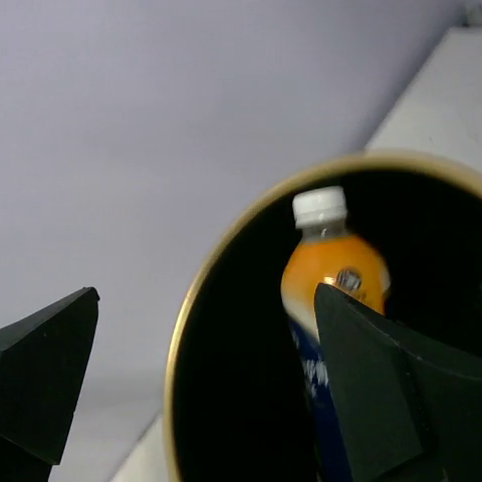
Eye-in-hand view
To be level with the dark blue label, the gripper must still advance 0.9 inches.
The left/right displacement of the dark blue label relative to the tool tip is 2.3 inches right.
